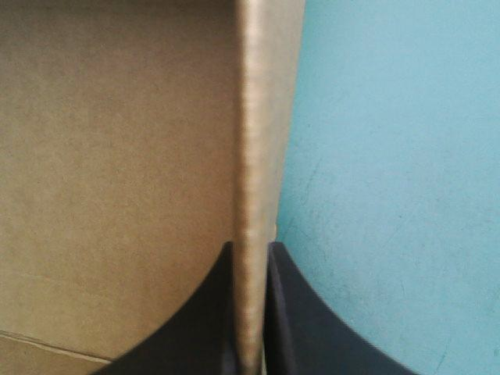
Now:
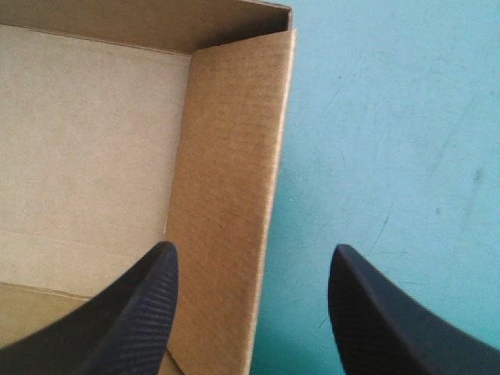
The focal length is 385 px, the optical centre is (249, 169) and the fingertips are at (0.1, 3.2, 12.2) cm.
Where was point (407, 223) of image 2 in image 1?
[464, 360]
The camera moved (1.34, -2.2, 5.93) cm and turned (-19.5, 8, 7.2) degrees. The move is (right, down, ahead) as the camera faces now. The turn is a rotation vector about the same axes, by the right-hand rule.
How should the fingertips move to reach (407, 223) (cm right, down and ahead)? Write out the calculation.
In image 1: (464, 360)
Lens distortion: small
Without the rotation = (464, 360) rotated by (19.5, -8, -7.2) degrees = (394, 189)
Disparity in y = 189 - 223 = -34 px
Pixels from centre = 189 - 169 = 20 px
Depth = (focal length · move down - pixels from centre · move ahead) / disparity = (385 · (-2.2) - 20 · 5.93) / (-34) = (-847 - 118.6) / (-34) = -965.6 / (-34) = 28.4 cm
Right of the camera = (x - centre x) · depth / focal length = (407 - 249) · 28.4 / 385 = 11.7 cm
Down from the camera = (y - centre y) · depth / focal length = (223 - 169) · 28.4 / 385 = 4.0 cm
Offset = (right, down, depth) - fingertips = (11.7, 4.0, 28.4) - (0.1, 3.2, 12.2) = (11.6, 0.8, 16.2) cm
Would the fingertips close on that exact spot? no
